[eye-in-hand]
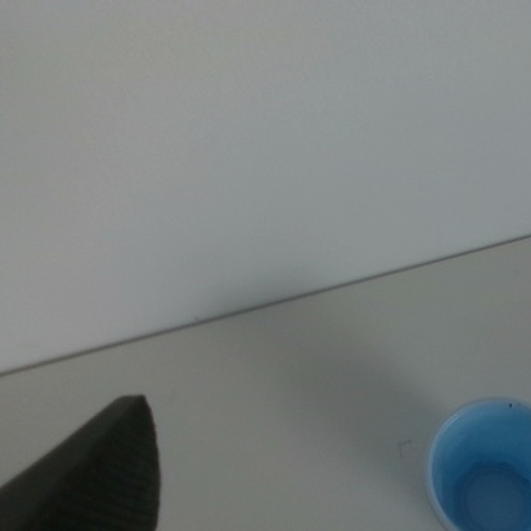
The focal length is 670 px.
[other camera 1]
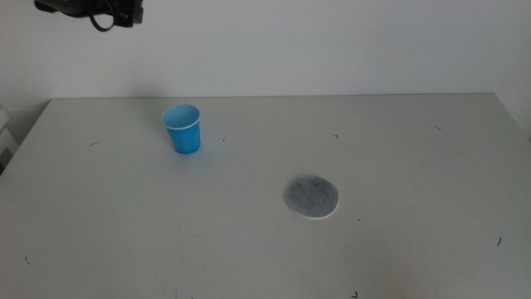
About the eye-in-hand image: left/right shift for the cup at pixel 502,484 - 0.078 m to the right
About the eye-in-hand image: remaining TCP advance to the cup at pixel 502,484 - 0.181 m
